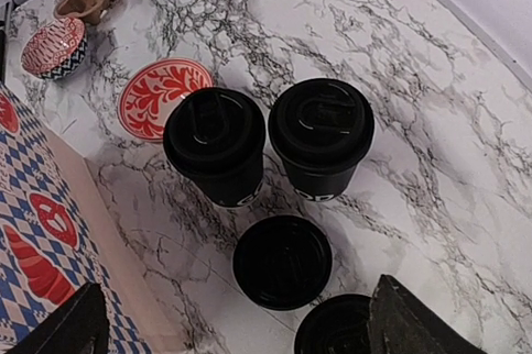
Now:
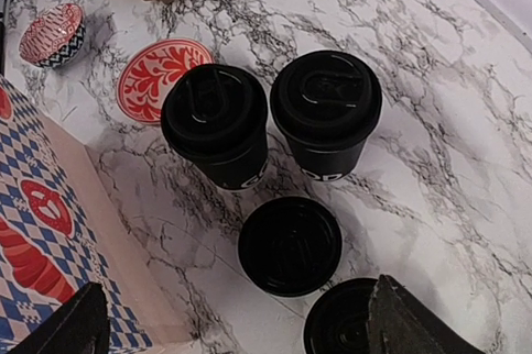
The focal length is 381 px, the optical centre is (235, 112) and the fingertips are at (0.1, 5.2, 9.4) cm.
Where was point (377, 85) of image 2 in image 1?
[370, 113]
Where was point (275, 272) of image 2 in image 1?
[268, 286]
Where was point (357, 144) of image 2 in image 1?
[349, 168]
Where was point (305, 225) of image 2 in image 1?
[297, 243]
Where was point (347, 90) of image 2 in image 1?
[342, 117]
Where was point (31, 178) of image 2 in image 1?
[38, 191]
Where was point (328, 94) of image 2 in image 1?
[323, 120]
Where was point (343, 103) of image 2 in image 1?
[337, 130]
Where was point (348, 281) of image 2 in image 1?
[337, 297]
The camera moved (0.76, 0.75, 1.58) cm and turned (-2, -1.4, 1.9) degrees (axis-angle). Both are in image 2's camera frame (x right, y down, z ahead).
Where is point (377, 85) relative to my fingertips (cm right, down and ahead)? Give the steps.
Same point in image 1: (370, 113)
Lens distortion: too large to triangulate
Depth ~ 27.8 cm
Right of the camera ~ 10.9 cm
Down from the camera ~ -2.1 cm
Offset = (right, down, depth) - fingertips = (10.9, -2.1, 27.8) - (0.1, 5.2, 9.4) = (10.8, -7.3, 18.4) cm
Between the fingers? no
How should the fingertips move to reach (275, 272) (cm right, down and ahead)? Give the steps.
Same point in image 1: (268, 286)
Lens distortion: too large to triangulate
Depth ~ 30.7 cm
Right of the camera ~ 3.5 cm
Down from the camera ~ 13.8 cm
Offset = (right, down, depth) - fingertips = (3.5, 13.8, 30.7) - (0.1, 5.2, 9.4) = (3.4, 8.6, 21.3) cm
Between the fingers? no
